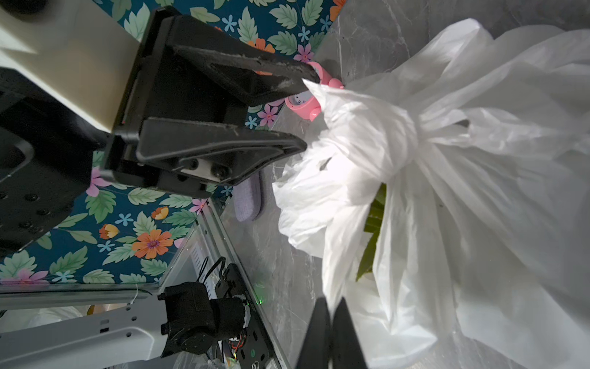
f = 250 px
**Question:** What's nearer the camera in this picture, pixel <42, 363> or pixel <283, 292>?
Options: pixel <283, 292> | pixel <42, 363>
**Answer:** pixel <42, 363>

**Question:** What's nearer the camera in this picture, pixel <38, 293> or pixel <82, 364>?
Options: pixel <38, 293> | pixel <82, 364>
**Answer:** pixel <82, 364>

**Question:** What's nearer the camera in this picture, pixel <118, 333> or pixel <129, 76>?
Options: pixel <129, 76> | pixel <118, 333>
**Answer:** pixel <129, 76>

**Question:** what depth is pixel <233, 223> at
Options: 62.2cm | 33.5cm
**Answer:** 62.2cm

